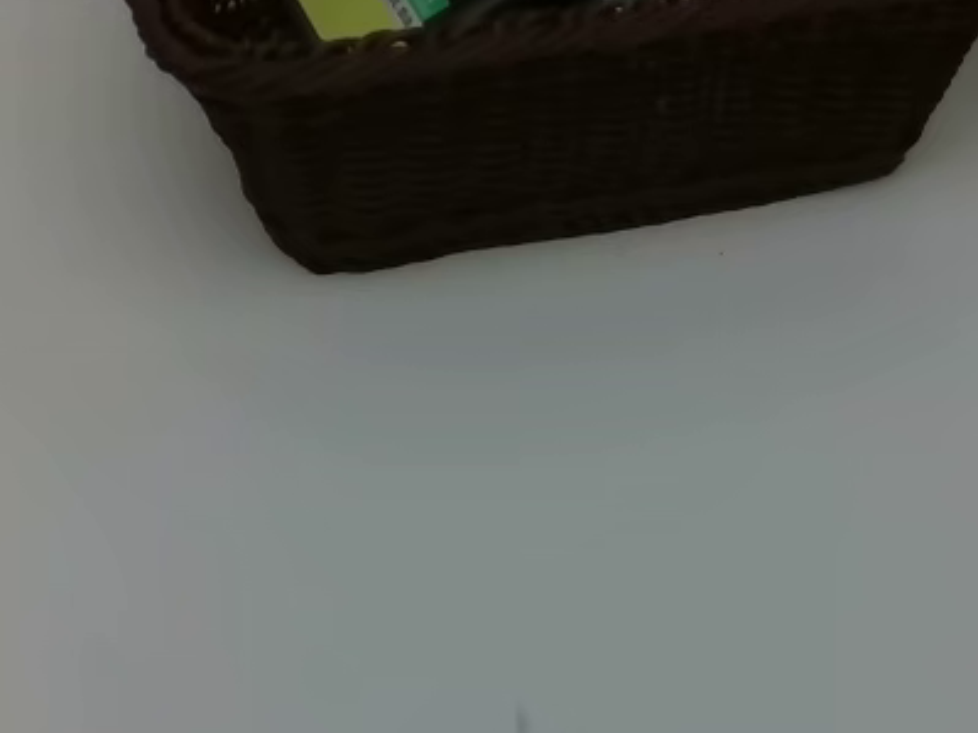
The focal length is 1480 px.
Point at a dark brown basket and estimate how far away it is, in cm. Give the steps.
Location: (390, 148)
Endpoints: (214, 127), (922, 127)
Apparent span = 922 − 214 = 708 px
Real span ≈ 24.8 cm
Distance from the camera = focal length × real span / apparent span = 1480 × 24.8 / 708 = 51.8 cm
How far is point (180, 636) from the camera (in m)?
0.439
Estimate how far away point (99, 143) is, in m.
0.571
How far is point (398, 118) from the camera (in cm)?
46.4
